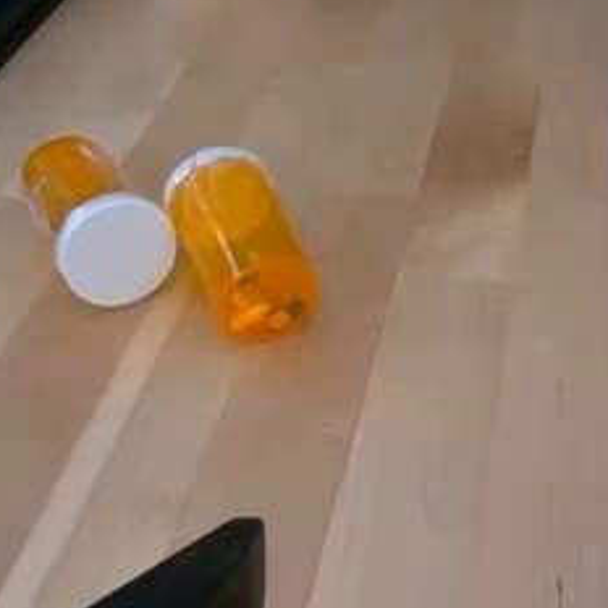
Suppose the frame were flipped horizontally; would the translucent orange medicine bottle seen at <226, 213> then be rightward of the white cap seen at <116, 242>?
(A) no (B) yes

A

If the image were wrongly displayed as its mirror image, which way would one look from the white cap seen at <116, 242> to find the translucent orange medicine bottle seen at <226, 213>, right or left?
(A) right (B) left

B

